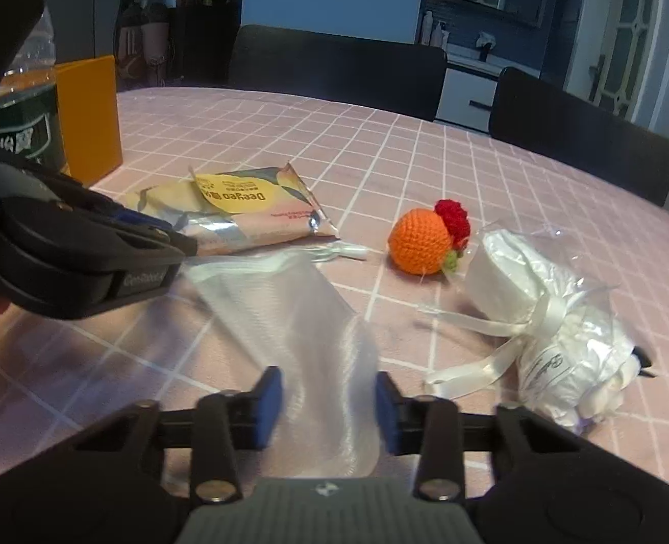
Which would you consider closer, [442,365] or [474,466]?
[474,466]

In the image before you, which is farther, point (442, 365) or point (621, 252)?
point (621, 252)

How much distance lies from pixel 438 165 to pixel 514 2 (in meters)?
2.295

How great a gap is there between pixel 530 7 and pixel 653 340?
2.463 metres

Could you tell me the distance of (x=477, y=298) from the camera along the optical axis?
0.197 meters

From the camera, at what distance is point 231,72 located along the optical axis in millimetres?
668

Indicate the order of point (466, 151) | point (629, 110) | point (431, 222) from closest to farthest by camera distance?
point (431, 222), point (466, 151), point (629, 110)

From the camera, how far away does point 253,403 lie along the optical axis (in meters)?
0.099

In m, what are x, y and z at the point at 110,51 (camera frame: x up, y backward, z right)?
(1.634, -2.085, -1.621)

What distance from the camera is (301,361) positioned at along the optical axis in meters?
0.152

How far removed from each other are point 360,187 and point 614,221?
1.125 ft

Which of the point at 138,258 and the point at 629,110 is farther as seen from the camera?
the point at 629,110

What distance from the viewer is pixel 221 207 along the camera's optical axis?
0.762 ft

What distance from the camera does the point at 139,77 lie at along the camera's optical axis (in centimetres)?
230.0

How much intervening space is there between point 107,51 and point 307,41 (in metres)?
2.433

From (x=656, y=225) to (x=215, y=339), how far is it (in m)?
0.621

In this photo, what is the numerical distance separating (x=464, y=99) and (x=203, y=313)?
1923mm

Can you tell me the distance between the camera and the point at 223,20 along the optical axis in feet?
9.074

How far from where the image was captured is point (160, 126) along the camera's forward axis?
1.478 ft

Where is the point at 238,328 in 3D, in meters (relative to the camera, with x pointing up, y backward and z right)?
(-0.027, -0.177, -0.046)

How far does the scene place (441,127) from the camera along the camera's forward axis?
0.555 metres

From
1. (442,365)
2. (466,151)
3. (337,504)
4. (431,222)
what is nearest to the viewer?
(337,504)

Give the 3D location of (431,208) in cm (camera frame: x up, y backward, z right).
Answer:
(5.7, -32.8, 8.6)
